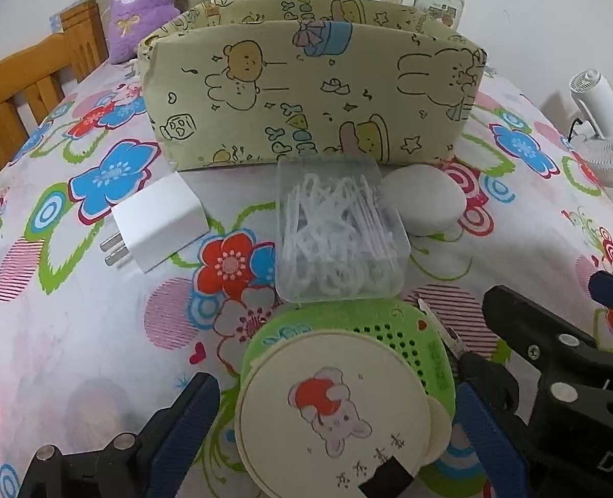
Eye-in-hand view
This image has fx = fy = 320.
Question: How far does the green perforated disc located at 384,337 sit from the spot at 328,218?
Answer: My estimate is 61 millimetres.

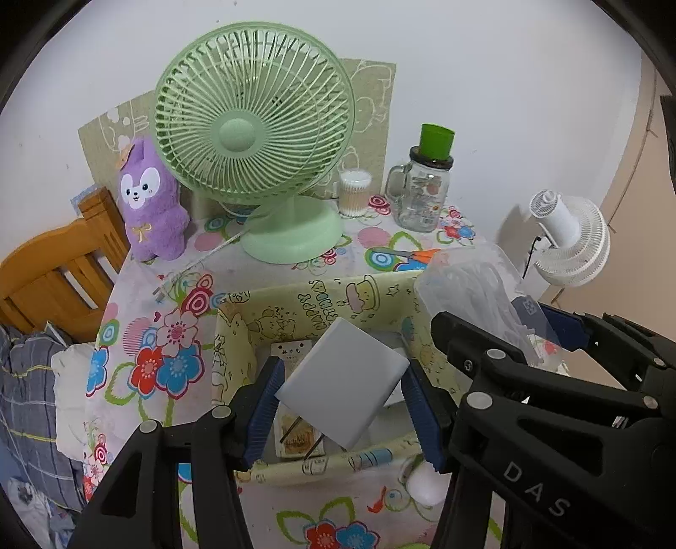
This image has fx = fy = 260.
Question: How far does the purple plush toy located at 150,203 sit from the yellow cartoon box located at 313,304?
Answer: My estimate is 328 millimetres.

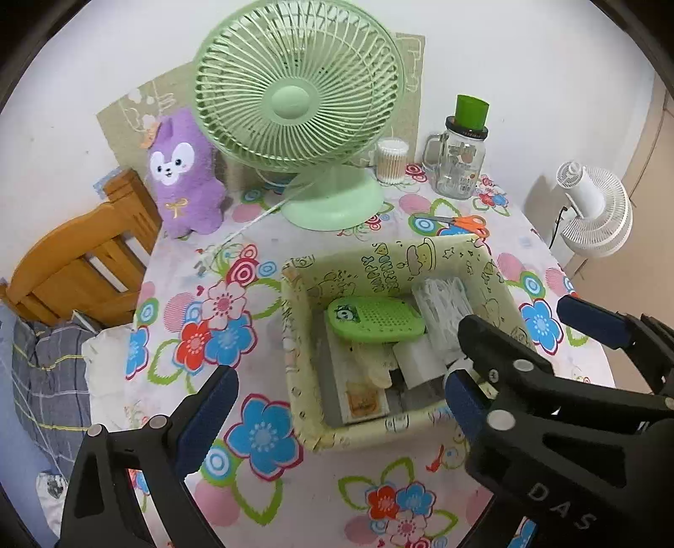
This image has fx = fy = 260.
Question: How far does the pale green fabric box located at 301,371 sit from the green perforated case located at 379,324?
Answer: My estimate is 84 millimetres.

